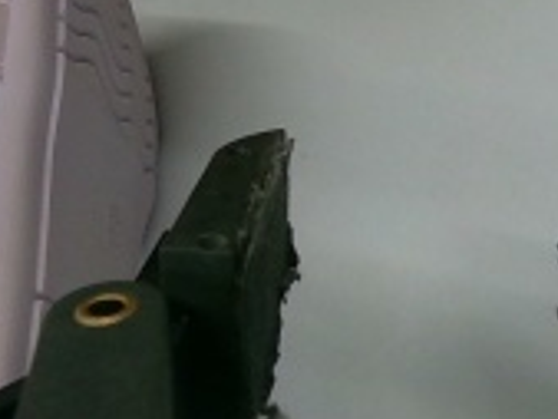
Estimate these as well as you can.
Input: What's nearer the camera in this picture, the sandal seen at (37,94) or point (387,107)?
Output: the sandal seen at (37,94)
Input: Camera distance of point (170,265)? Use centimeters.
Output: 7.5 cm
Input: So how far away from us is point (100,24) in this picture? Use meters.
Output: 0.162 m
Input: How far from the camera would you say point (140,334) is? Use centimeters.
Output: 6.9 cm
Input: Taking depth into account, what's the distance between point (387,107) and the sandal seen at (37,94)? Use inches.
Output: 3.6 in
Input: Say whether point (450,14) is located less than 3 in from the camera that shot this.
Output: nope
